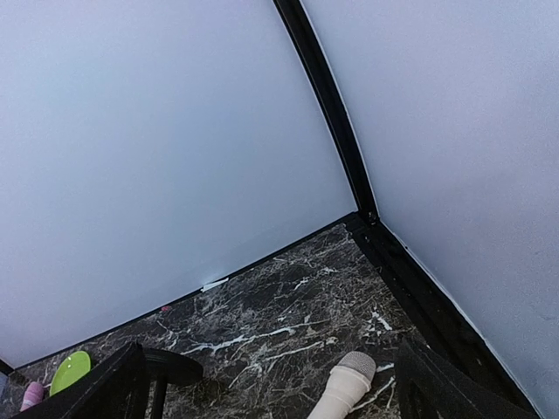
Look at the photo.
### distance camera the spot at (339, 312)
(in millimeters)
400 millimeters, roughly.

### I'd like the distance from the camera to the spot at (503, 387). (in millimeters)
It's roughly 222 millimeters from the lens.

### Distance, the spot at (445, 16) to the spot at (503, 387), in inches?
It comes to 14.3 inches.

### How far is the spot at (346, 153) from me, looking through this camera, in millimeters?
Depth: 503 millimeters.

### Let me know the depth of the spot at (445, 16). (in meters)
Its depth is about 0.152 meters.

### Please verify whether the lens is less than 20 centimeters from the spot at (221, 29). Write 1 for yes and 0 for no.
0

